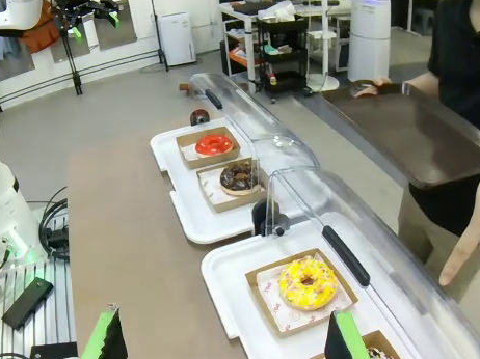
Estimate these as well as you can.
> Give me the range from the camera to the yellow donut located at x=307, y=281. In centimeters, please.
60.6 cm.
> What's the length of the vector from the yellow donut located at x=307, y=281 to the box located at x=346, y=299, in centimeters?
7.3 cm.
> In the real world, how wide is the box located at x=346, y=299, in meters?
0.145 m.
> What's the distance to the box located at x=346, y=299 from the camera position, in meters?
0.568 m.
